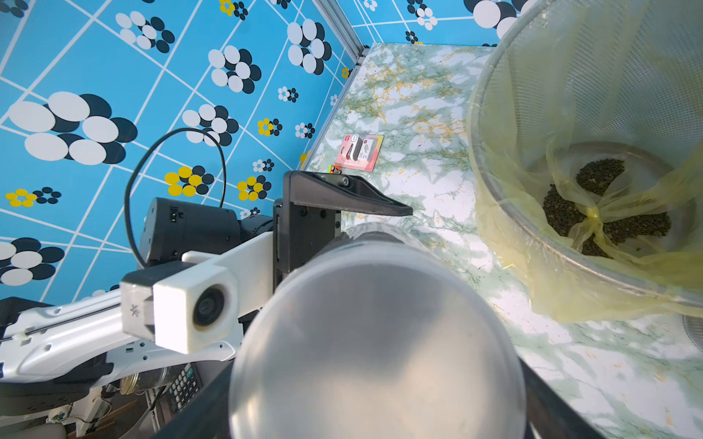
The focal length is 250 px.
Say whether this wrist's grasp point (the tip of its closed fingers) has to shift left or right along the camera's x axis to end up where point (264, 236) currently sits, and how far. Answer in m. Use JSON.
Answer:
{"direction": "left", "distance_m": 0.073}

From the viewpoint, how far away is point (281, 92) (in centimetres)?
71.2

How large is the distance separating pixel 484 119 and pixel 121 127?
0.687 meters

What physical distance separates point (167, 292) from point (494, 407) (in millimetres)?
135

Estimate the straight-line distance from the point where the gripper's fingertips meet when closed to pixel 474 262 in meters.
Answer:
0.407

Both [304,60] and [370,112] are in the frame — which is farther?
[304,60]

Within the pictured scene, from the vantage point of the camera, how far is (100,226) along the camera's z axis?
54.1 cm

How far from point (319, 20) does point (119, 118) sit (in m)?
0.542

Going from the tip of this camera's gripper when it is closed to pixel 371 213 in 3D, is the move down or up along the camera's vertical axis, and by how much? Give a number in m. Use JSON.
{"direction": "up", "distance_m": 0.052}

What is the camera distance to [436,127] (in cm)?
56.2

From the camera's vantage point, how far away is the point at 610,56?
26.6cm

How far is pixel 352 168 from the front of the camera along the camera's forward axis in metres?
0.646

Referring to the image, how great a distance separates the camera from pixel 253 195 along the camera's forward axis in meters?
0.776

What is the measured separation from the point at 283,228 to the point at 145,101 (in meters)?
0.590

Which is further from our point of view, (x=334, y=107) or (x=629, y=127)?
(x=334, y=107)

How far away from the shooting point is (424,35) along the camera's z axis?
0.627 metres

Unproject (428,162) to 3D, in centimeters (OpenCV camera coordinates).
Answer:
(14.1, -10.9, 54.8)

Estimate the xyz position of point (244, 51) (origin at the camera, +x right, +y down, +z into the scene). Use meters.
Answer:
(-0.302, -0.379, 0.609)

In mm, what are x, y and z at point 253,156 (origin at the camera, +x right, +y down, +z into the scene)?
(-330, -163, 728)

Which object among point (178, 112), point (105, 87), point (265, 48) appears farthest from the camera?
point (265, 48)

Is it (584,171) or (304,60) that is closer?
(584,171)

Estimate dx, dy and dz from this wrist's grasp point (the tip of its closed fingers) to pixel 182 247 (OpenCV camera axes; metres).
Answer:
(-0.139, -0.028, 0.089)

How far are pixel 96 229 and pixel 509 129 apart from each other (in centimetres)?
81.0

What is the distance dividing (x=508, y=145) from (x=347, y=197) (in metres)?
0.246

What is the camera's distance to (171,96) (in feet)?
1.792

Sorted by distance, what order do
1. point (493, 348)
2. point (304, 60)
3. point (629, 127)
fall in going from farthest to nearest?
point (304, 60), point (629, 127), point (493, 348)

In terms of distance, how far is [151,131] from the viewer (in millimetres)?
544
